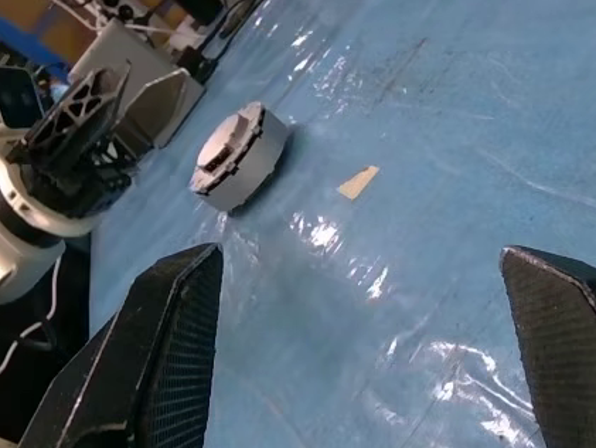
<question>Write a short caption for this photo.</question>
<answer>Robot gripper over a blue work surface</answer>
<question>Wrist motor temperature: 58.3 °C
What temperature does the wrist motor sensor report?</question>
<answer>58.3 °C</answer>
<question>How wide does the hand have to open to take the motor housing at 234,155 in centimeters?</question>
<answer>8.7 cm</answer>
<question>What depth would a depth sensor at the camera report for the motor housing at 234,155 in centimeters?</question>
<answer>42.6 cm</answer>
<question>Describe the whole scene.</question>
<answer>Two black ridged gripper fingers reach in from the bottom corners over a shiny, wrinkled blue surface. A pale, round-looking object and a small tan scrap lie on the surface. Another robot arm with a black gripper is at the left, with cables and other equipment behind it.</answer>
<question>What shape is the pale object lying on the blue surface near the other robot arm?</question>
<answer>Roughly a short cylinder</answer>
